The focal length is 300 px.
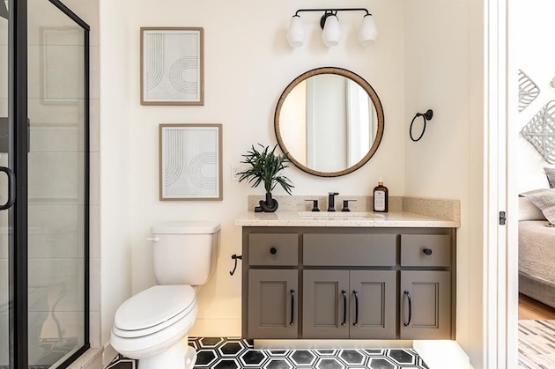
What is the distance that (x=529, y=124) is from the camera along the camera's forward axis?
2.82 meters

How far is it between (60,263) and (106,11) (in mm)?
1396

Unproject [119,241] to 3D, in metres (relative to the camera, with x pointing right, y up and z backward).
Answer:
(-0.97, -0.35, -1.83)

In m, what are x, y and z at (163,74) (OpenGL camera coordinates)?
(-0.76, 0.73, -1.98)

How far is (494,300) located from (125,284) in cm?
201

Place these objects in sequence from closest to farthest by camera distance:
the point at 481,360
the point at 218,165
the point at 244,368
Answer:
the point at 481,360 → the point at 244,368 → the point at 218,165

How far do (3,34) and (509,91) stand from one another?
2106mm

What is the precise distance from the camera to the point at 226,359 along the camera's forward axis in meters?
1.69

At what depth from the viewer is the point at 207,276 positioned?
1.76m

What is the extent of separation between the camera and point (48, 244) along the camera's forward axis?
4.70 ft

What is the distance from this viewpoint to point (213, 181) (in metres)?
1.98

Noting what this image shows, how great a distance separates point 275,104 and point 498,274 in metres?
1.53

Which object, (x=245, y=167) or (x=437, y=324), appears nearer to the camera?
(x=437, y=324)

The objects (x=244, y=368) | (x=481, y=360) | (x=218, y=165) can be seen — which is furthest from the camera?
(x=218, y=165)

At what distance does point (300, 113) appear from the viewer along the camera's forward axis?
2012mm

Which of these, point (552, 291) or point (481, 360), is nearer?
point (481, 360)

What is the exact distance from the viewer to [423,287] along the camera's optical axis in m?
1.49

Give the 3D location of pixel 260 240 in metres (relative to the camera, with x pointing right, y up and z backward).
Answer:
(-0.09, -0.29, -1.51)

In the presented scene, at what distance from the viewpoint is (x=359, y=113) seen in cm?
201

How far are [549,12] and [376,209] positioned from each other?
2.51 metres

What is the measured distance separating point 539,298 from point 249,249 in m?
2.28

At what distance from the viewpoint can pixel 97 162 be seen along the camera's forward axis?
1644mm
